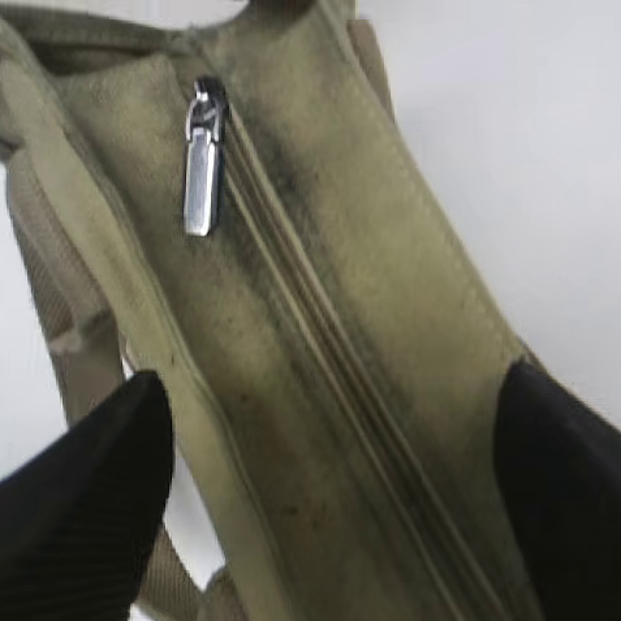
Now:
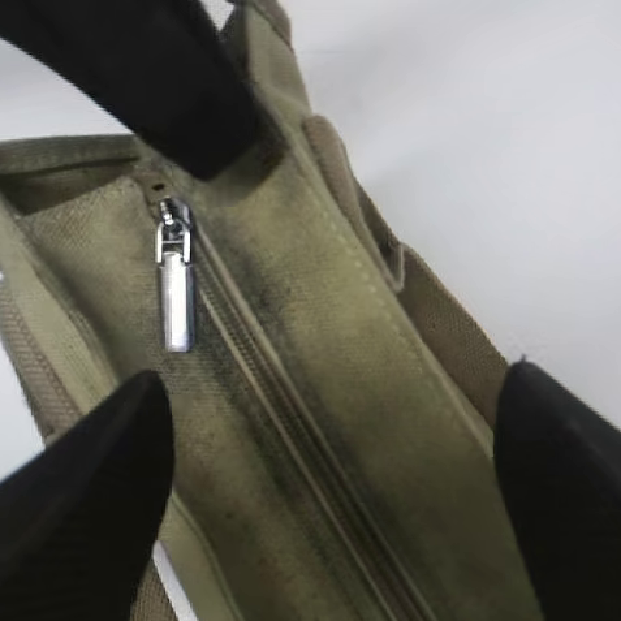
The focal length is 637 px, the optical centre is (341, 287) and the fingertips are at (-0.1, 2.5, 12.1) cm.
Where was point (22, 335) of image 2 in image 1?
[40, 206]
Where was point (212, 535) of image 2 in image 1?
[229, 410]
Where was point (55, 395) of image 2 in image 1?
[72, 268]
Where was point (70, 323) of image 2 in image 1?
[97, 190]
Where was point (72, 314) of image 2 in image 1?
[100, 181]
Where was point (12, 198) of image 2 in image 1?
[44, 60]
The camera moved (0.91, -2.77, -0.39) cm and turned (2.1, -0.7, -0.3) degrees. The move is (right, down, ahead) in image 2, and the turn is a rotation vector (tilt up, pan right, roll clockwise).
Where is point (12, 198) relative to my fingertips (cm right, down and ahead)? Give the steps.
Match in image 1: (44, 60)
Lens distortion: small
With the camera's turn undone = (44, 60) rotated by (-2.1, 0.7, 0.3) degrees = (58, 86)
Shift in y = 86 − 198 = -112 px
Pixels from centre = 86 − 287 = -201 px
Depth = (focal length × move down − pixels from centre × move ahead) ÷ shift = (637 × (-2.77) − (-201) × (-0.39)) ÷ (-112) = (-1764.49 − 78.39) ÷ (-112) = -1842.88 ÷ (-112) = 16.5 cm
Right of the camera = (x − centre x) × depth ÷ focal length = (12 − 341) × 16.5 ÷ 637 = -8.5 cm
Down from the camera = (y − centre y) × depth ÷ focal length = (198 − 287) × 16.5 ÷ 637 = -2.3 cm
From the fingertips = (right, down, depth) − fingertips = (-8.5, -2.3, 16.5) − (-0.1, 2.5, 12.1) = (-8.4, -4.8, 4.4) cm
Between the fingers? no
